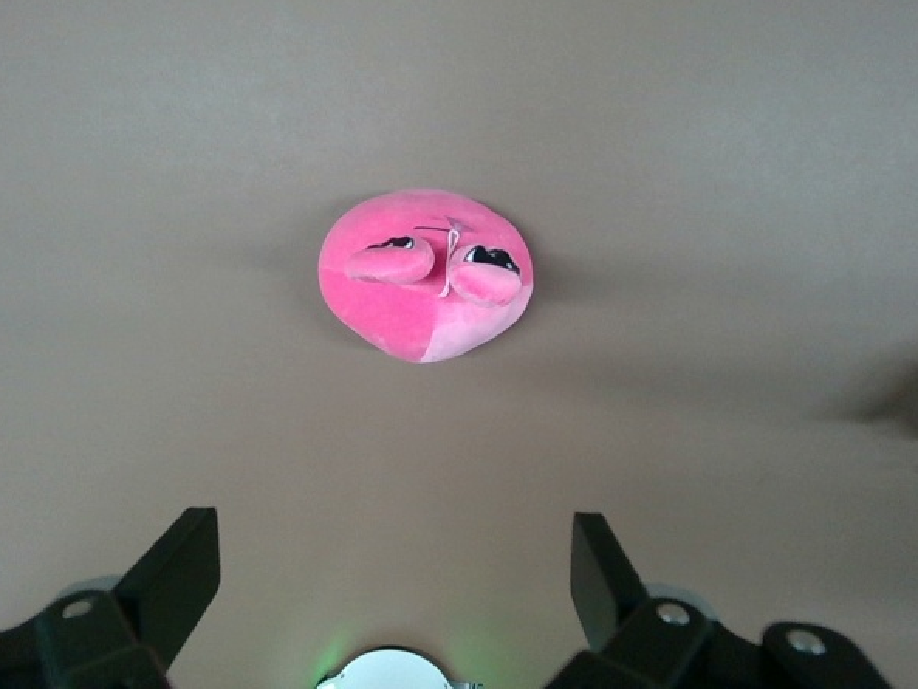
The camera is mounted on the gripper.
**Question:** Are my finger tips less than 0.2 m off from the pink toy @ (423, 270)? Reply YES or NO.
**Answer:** NO

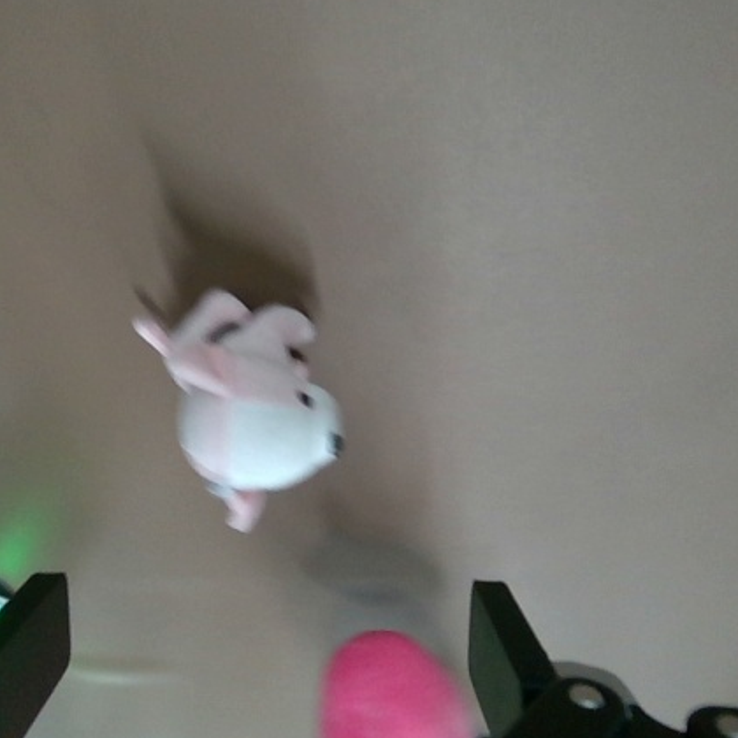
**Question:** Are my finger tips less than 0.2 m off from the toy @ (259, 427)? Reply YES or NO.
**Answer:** NO

